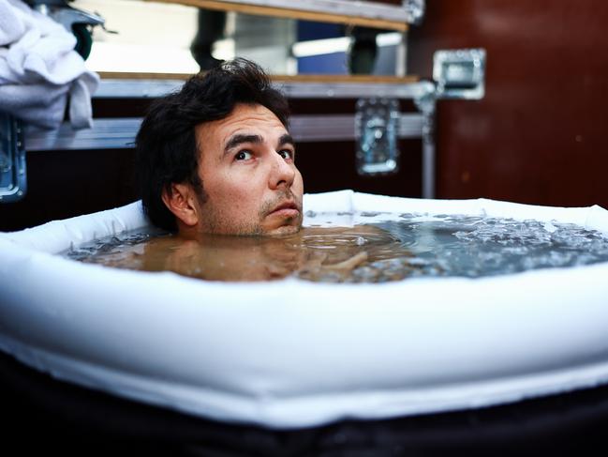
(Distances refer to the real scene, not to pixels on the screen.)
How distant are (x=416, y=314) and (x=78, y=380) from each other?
61 cm

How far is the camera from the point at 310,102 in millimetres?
3322

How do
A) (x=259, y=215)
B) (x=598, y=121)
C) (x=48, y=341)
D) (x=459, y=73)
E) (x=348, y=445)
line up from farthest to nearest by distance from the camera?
(x=459, y=73), (x=598, y=121), (x=259, y=215), (x=48, y=341), (x=348, y=445)

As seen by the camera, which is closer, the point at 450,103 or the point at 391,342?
the point at 391,342

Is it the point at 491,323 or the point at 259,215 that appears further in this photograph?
the point at 259,215

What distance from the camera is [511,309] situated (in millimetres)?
1234

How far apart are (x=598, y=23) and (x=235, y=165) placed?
77.6 inches

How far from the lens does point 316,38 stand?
178 inches

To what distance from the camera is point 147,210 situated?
2.31m

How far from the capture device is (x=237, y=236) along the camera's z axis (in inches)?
82.1

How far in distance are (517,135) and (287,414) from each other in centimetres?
284

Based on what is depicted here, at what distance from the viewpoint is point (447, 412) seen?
1226mm

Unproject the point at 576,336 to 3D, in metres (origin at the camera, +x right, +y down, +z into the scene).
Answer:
(0.46, 0.18, 1.29)

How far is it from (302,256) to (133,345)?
652mm

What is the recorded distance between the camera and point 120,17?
348 cm

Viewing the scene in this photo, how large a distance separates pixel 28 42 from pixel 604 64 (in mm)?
2334

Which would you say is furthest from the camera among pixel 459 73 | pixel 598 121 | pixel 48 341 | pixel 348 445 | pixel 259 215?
pixel 459 73

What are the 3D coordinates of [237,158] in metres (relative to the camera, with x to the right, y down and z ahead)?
(-0.18, -0.19, 2.10)

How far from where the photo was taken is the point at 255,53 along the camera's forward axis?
4.52m

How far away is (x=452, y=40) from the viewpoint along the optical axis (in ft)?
12.9

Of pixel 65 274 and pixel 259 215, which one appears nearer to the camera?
pixel 65 274

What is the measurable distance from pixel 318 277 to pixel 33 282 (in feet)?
1.76

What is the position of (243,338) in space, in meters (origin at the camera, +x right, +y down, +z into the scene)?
(-0.09, 0.17, 1.16)
